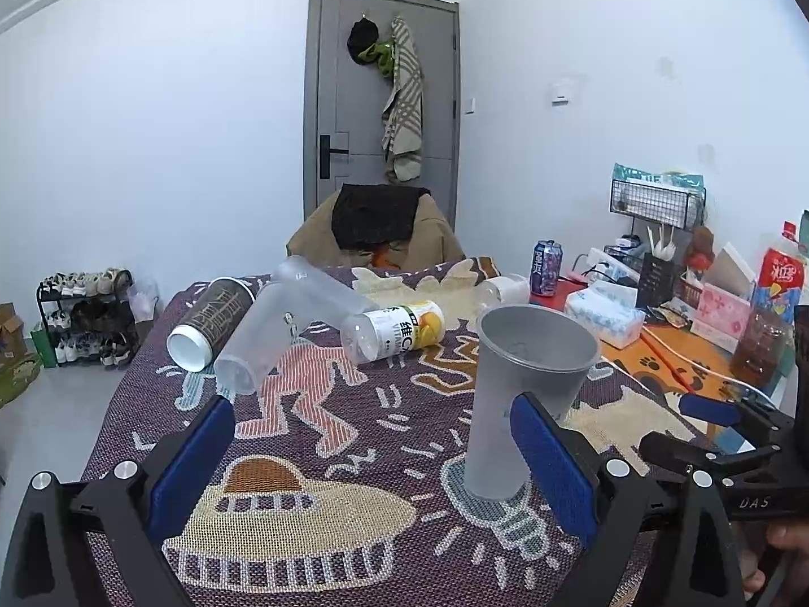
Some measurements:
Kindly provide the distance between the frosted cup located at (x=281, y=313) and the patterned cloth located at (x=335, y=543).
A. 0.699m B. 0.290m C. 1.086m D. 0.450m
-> B
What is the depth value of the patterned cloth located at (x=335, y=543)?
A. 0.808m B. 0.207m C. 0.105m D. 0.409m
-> B
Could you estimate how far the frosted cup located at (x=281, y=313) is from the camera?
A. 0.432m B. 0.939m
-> A
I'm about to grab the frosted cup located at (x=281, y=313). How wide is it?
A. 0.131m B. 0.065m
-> B
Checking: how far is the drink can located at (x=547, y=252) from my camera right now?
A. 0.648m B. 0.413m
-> A
